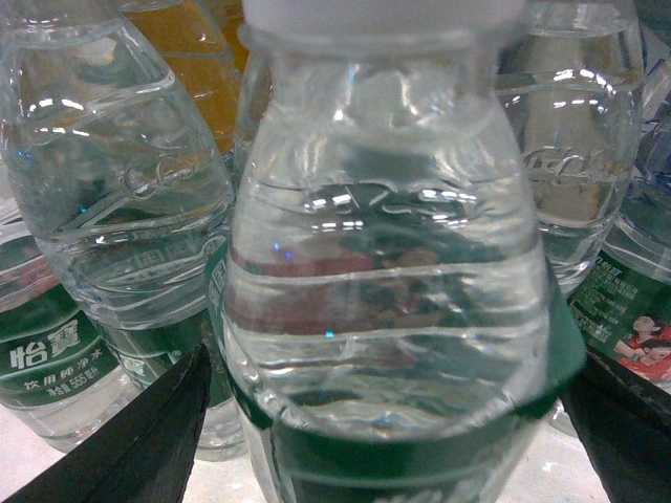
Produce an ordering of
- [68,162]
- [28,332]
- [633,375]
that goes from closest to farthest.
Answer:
[633,375]
[68,162]
[28,332]

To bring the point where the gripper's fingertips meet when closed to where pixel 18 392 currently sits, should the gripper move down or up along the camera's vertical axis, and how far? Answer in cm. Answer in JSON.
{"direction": "down", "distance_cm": 3.0}

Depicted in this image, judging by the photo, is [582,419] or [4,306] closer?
[582,419]

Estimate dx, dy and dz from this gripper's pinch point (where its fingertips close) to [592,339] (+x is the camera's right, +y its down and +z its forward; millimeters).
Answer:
(96, 10, 74)

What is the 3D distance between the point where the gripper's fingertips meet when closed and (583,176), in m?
0.078

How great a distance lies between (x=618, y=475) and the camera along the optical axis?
3.16 inches

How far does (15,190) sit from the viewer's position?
115 mm

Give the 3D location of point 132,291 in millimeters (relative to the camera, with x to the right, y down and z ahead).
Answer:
(-67, 10, 133)

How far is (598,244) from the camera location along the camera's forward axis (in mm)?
138

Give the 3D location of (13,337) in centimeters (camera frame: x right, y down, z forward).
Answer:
(-12.0, 2.8, 15.1)

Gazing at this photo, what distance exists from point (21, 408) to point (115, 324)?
7.9cm

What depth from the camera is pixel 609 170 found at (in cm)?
11.6

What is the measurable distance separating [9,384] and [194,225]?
0.106 meters

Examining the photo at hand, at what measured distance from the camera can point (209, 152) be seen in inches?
5.10

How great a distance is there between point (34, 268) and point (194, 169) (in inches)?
2.85

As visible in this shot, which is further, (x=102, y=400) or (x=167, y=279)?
(x=102, y=400)

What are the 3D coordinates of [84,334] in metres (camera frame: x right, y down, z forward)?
(-0.105, 0.030, 0.169)

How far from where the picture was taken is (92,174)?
0.114 metres

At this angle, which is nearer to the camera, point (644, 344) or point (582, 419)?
point (582, 419)

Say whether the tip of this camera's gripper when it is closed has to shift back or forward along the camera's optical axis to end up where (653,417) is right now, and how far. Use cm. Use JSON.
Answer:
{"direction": "back", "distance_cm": 2.9}

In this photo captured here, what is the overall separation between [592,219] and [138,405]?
0.131 metres

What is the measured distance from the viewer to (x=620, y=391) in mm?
79

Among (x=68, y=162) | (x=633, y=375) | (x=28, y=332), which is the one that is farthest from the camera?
(x=28, y=332)

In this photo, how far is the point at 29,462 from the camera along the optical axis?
0.217 metres

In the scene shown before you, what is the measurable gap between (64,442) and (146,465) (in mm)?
175

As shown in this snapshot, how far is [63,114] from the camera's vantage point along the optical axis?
10.6 centimetres

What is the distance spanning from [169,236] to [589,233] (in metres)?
0.131
